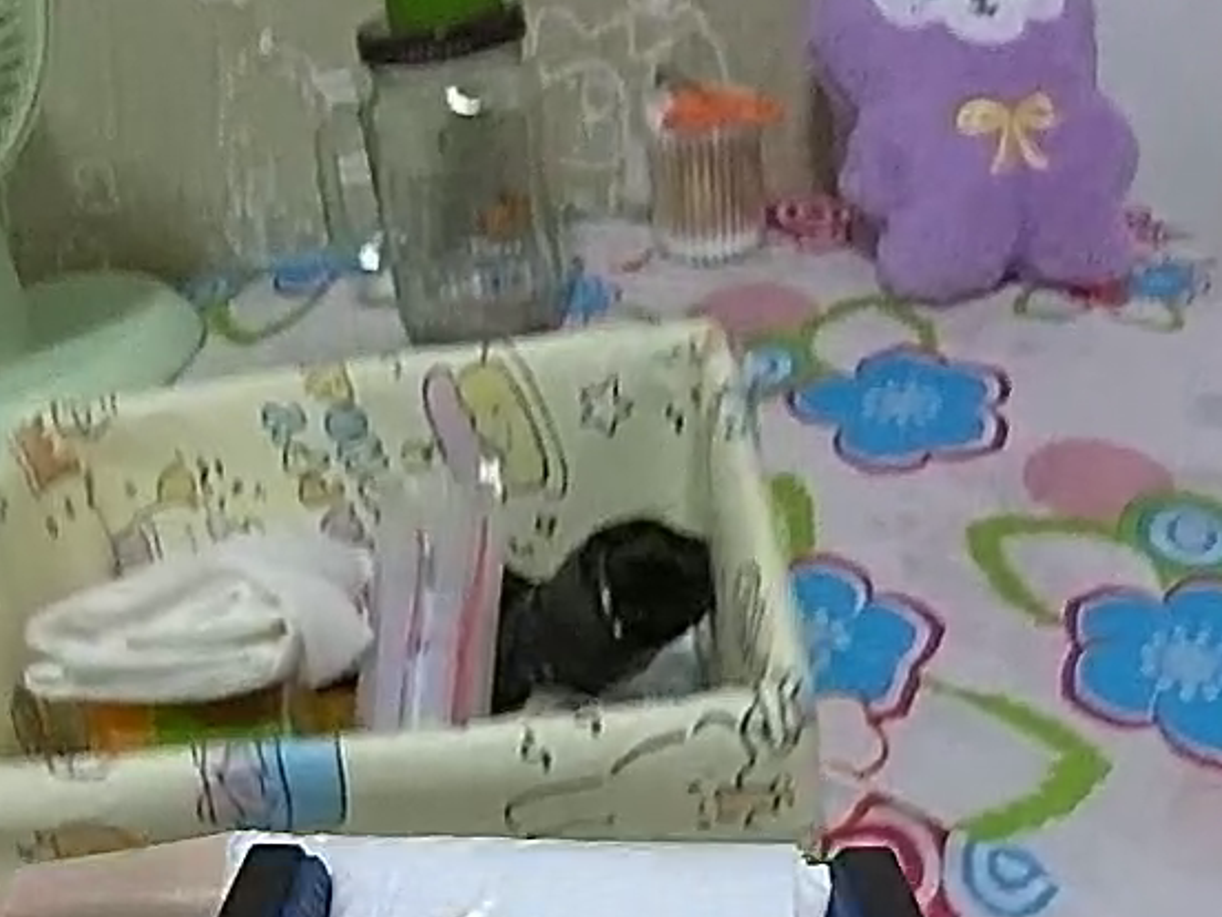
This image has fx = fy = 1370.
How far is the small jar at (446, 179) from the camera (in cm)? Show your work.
True span ≈ 7.1 cm
Edge pixels: (378, 191), (544, 163)
Apparent span = √((544 - 378)² + (191 - 163)²) = 168 px
Distance = focal length × true span / apparent span = 1370 × 7.1 / 168 = 57.9 cm
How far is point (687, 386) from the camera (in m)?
0.36
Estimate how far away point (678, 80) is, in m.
0.66
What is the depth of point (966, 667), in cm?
37.5
